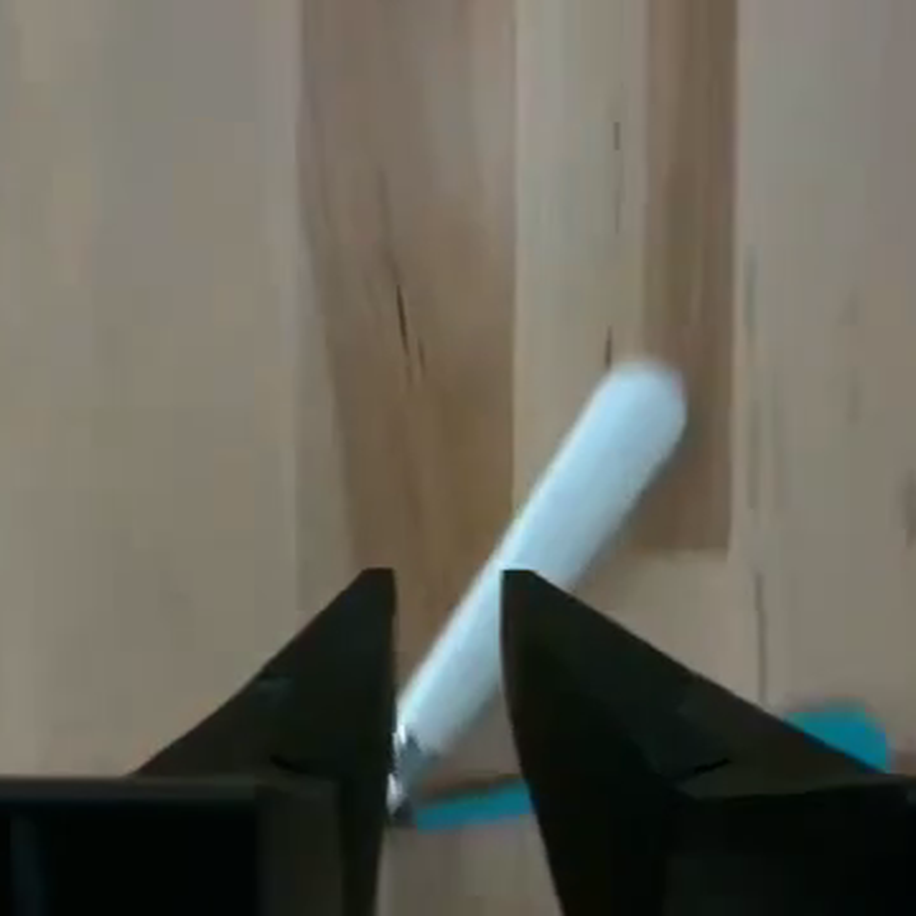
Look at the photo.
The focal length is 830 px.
Question: Would a robot that believes the white-handled fork at 568,512 is further left than the teal-handled fork at 856,731 in this view be mistaken?
A) yes
B) no
Answer: B)

Question: If the image is split into two equal columns numbered 0 and 1 from the left, which holds the teal-handled fork at 856,731, column 0 or column 1?
A) column 1
B) column 0
Answer: A)

Question: If you swept your eyes up from the bottom edge of the picture, which of the teal-handled fork at 856,731 or the white-handled fork at 568,512 would you come to first?
A) the white-handled fork
B) the teal-handled fork
Answer: B)

